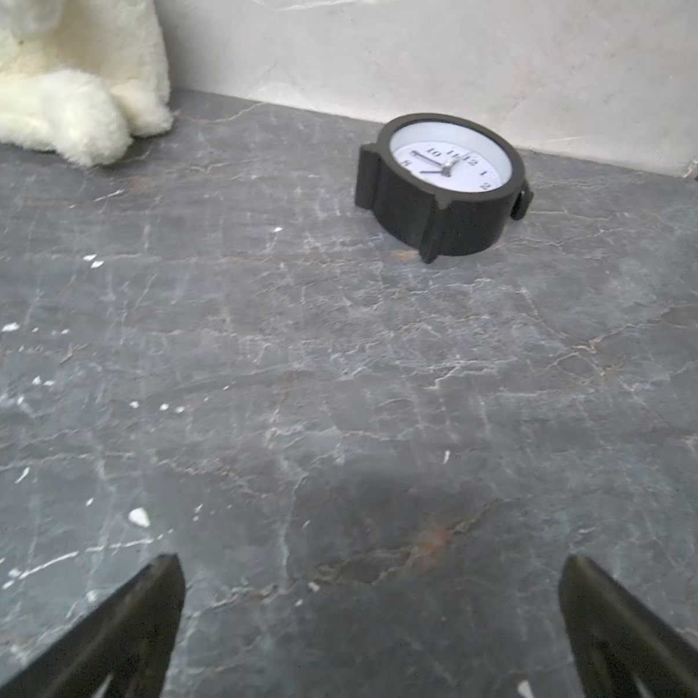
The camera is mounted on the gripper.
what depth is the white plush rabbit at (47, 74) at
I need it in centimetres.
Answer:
24.5
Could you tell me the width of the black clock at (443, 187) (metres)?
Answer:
0.104
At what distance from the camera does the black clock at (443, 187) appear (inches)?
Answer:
10.2
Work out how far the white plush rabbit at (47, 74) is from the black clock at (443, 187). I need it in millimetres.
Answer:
258
